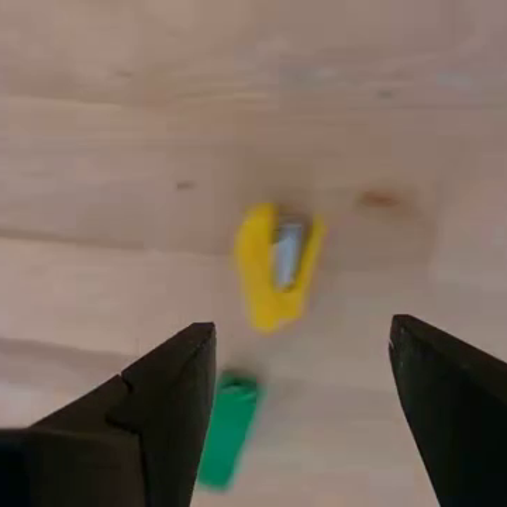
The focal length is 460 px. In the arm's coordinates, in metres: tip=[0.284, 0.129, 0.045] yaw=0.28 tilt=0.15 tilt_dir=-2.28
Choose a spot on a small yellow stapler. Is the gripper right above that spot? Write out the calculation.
Small yellow stapler: pixel (278, 265)
Spot straight below the gripper: (307, 259)
Gap right in the image ≈ -0.009 m
Gap up in the image ≈ 0.002 m
Image right, in the arm's axes = (cos(yaw), sin(yaw)) = (cos(0.28), sin(0.28)) = (0.961, 0.276)
Image up, in the arm's axes = (-sin(yaw), cos(yaw)) = (-0.276, 0.961)
Move = gap right × image right + gap up × image up = -0.009 × (0.961, 0.276) + 0.002 × (-0.276, 0.961) = (-0.009, -0.001) m
Target = tip + move = (0.284, 0.129) + (-0.009, -0.001) = (0.275, 0.128) m
Distance to move = √((-0.009)² + (-0.001)²) = 0.009 m
Lined up (within 0.02 m)? 0.009 < 0.02, so yes
